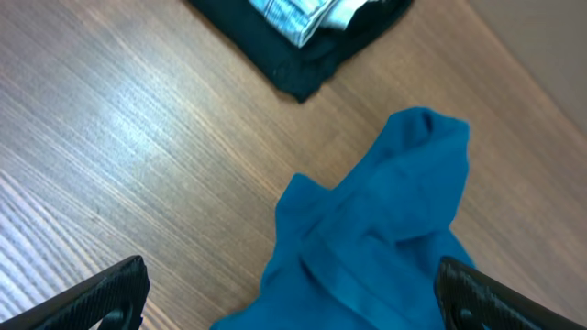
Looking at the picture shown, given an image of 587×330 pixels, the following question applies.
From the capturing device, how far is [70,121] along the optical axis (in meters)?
0.235

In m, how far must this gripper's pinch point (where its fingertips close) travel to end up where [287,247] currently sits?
0.173

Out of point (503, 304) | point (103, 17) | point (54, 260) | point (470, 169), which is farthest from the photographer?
point (470, 169)

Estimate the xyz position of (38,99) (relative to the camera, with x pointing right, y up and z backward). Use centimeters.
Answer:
(-20.1, 5.2, -23.1)

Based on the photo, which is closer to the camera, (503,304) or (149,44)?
(503,304)

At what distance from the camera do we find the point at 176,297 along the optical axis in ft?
0.772

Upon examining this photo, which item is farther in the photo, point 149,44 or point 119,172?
point 149,44

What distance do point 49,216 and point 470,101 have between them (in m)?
0.445

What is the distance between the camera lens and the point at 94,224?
0.227 meters

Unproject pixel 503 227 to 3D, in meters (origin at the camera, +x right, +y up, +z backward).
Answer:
(0.248, -0.074, -0.349)

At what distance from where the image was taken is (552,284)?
1.166ft

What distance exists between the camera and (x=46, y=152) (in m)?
0.226

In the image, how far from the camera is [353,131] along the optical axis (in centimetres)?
31.1

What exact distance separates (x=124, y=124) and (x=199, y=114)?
0.201 ft

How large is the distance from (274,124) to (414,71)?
187 millimetres

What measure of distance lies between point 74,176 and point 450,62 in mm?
417

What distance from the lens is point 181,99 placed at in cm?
26.4

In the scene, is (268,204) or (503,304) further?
(268,204)

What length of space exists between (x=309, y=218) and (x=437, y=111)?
0.682ft

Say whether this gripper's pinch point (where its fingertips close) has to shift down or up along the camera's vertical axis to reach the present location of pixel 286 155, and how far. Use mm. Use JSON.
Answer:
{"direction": "up", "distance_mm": 44}

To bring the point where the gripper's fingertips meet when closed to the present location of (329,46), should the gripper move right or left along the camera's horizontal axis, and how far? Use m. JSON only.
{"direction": "right", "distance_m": 0.034}

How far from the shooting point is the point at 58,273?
0.706ft

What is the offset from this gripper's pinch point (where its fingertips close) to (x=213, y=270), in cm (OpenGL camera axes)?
(-6.6, -5.4, -15.1)

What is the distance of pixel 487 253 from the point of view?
33.5 cm

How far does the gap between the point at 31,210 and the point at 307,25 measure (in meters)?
0.254

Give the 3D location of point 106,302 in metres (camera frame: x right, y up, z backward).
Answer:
(-0.048, -0.035, -0.075)

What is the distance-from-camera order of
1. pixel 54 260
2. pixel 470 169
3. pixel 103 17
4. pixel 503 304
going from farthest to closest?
pixel 470 169, pixel 103 17, pixel 54 260, pixel 503 304
